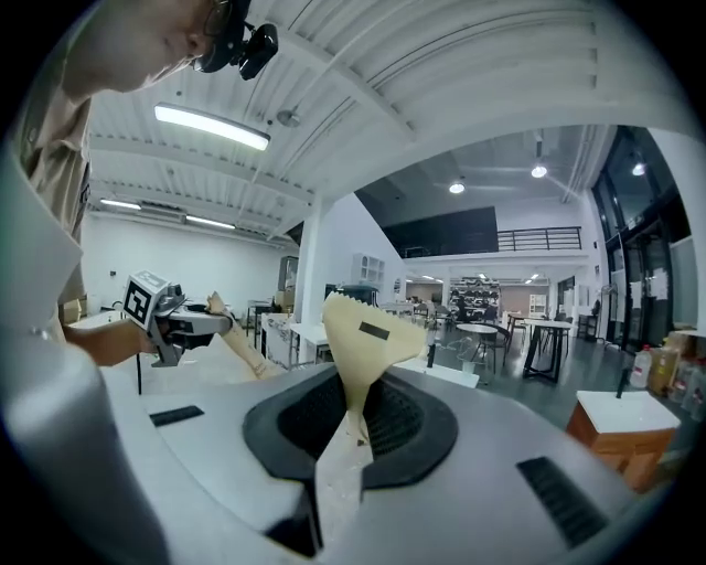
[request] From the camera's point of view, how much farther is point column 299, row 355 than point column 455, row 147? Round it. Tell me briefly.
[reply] Around 4 ft deeper.
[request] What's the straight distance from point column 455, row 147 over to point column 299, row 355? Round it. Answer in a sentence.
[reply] I get 11 ft.
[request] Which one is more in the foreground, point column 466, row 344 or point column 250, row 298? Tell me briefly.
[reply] Point column 466, row 344, it seems.
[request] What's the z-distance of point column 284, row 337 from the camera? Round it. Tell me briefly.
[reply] Approximately 7 ft.
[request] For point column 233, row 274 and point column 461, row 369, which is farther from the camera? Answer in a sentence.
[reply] Point column 233, row 274 is further.
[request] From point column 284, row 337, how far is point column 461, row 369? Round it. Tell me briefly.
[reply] About 9 ft.
